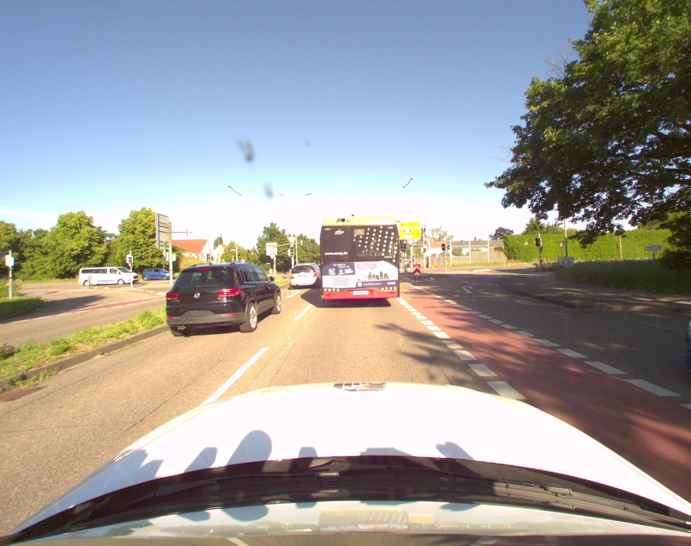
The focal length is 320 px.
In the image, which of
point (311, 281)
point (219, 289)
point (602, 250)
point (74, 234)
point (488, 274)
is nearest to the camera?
point (219, 289)

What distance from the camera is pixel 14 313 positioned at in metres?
14.7

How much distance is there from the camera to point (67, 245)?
53959 millimetres

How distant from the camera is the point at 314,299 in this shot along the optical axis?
13.9 meters

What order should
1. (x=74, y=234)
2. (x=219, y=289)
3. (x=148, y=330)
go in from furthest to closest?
(x=74, y=234), (x=148, y=330), (x=219, y=289)

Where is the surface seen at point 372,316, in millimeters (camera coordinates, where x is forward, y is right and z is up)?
(9055, 792, -1201)

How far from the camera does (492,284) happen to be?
1903 cm

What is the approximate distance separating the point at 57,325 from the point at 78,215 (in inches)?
2356

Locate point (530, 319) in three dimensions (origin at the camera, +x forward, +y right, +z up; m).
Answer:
(8.21, 4.82, -1.18)

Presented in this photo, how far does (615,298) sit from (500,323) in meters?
5.79

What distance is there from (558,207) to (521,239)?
52.1 m

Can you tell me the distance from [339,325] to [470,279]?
18198 mm

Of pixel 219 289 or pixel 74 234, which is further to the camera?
pixel 74 234

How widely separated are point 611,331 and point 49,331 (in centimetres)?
1437

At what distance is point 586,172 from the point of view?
1319 cm

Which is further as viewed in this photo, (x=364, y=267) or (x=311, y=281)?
(x=311, y=281)

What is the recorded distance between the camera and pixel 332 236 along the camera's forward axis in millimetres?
10169

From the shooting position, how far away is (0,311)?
46.9ft

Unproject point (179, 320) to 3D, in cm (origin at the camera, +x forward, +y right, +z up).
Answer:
(670, -334, -95)

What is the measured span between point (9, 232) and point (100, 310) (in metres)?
64.4

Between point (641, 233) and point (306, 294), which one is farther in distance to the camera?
point (641, 233)

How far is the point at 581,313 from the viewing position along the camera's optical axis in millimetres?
8874

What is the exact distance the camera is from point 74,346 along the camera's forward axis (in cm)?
627
